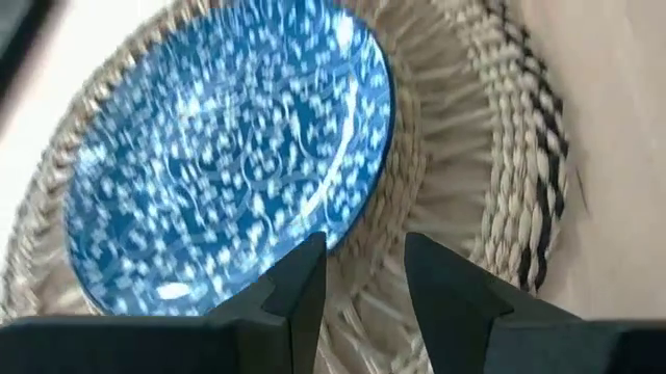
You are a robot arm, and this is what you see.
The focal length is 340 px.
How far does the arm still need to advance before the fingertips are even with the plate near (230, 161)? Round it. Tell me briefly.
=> The plate is 10 cm ahead.
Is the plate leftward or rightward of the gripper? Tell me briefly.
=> Left, that's it.
